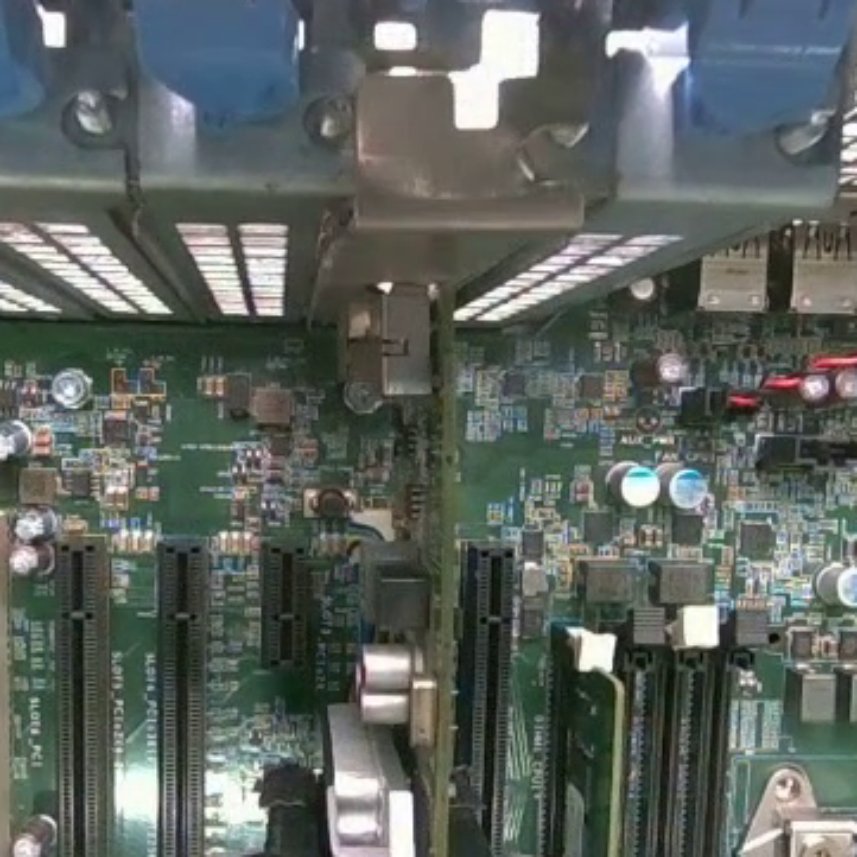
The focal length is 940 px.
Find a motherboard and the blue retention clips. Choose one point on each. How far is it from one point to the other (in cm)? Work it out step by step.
Motherboard: pixel (174, 485), depth: about 18.9 cm
Blue retention clips: pixel (212, 8), depth: about 6.6 cm
Gap across the image: about 3.9 cm
Depth gap = 18.9 - 6.6 = 12.3 cm
Total distance = sqrt(gap across the image^2 + depth gap^2) = sqrt(3.9^2 + 12.3^2) = 12.9 cm
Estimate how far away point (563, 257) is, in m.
0.108
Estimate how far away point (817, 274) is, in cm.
17.6
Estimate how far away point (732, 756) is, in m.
0.198
